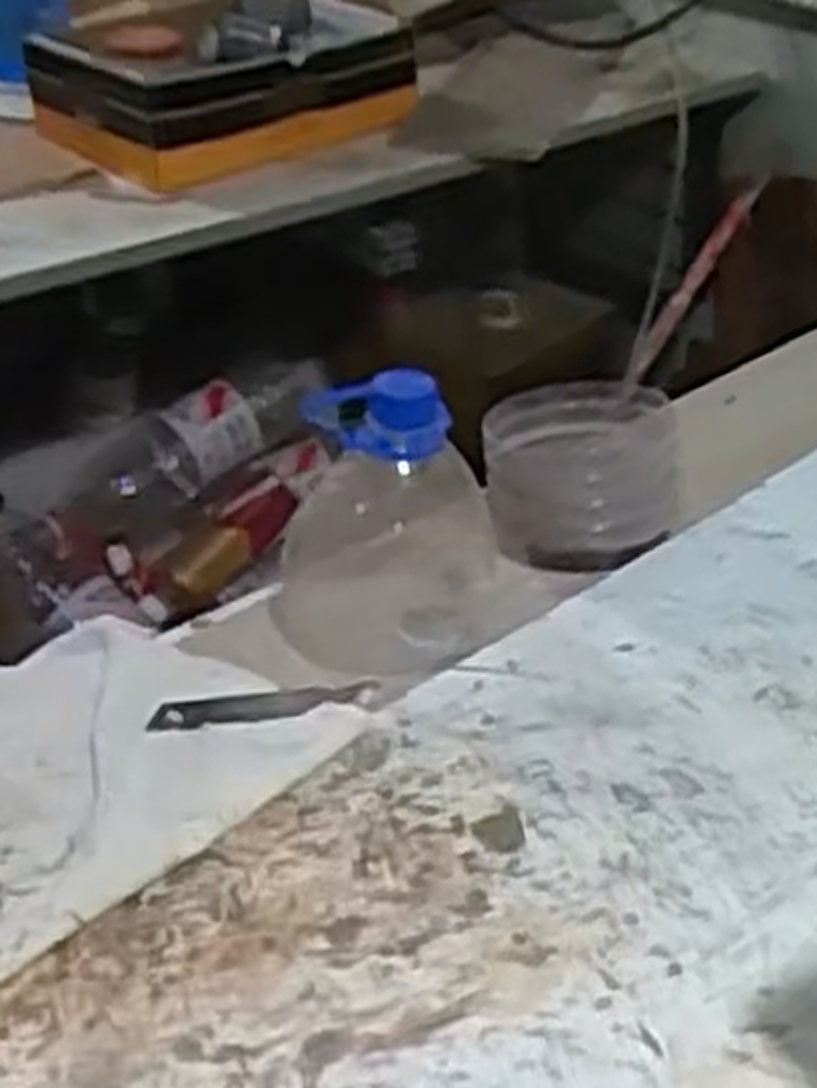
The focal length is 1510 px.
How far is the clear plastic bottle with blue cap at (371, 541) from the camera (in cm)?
70.4
